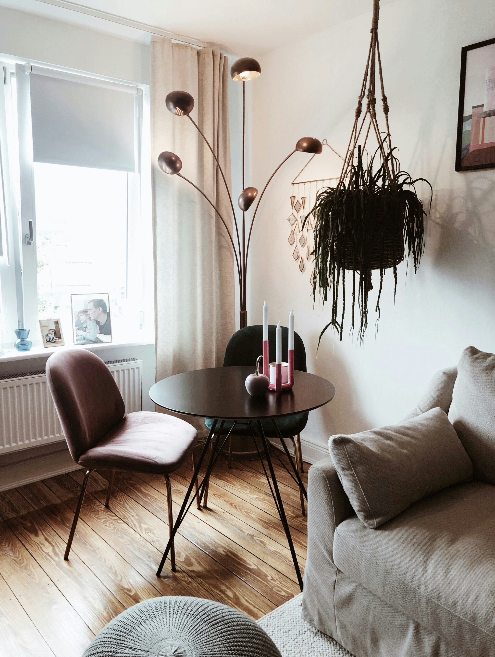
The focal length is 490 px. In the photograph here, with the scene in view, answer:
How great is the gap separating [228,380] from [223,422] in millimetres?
240

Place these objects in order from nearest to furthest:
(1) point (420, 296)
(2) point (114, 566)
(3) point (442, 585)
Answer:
(3) point (442, 585)
(2) point (114, 566)
(1) point (420, 296)

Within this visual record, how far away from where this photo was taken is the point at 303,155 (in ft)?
9.79

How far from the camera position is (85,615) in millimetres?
1757

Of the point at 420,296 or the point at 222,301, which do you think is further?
the point at 222,301

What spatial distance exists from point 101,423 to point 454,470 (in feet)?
4.88

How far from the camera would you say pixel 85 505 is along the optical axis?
252 centimetres

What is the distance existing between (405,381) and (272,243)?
1256 millimetres

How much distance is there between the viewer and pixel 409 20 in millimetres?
2367

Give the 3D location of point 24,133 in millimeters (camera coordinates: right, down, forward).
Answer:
(-1201, -1047, 2652)

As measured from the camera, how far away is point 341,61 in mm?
2727

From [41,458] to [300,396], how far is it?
1.69m

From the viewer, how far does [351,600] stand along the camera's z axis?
4.99ft

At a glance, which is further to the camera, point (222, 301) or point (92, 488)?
point (222, 301)

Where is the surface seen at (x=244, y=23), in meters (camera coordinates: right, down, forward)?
(-0.02, -1.68, 2.72)

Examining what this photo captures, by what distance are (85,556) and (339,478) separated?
4.01 ft

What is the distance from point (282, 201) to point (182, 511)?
1985 mm

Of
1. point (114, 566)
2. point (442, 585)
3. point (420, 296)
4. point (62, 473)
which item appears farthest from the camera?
point (62, 473)

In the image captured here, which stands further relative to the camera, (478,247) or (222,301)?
(222,301)

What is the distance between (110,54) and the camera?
2.83 metres

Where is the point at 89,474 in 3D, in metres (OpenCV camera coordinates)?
(-0.67, 0.62, 2.10)

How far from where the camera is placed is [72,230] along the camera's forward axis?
2928mm

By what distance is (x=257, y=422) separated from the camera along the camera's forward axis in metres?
2.16
